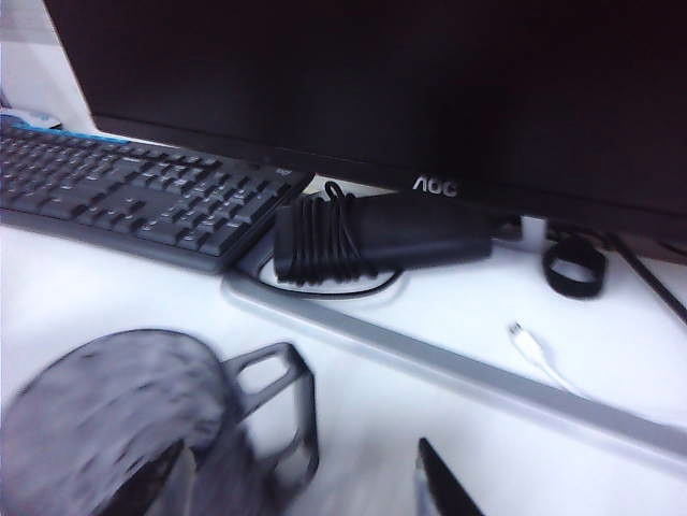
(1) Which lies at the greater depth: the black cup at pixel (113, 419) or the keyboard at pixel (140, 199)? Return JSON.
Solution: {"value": "keyboard"}
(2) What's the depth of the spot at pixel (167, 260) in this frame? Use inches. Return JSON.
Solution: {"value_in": 14.0}
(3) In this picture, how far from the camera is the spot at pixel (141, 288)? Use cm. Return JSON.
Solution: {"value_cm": 35.8}
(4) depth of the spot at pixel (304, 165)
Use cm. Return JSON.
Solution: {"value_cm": 29.2}
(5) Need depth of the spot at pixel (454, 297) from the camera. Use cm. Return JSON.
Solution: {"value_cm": 31.9}
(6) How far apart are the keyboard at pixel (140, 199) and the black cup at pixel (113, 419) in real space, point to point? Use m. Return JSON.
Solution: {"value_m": 0.286}
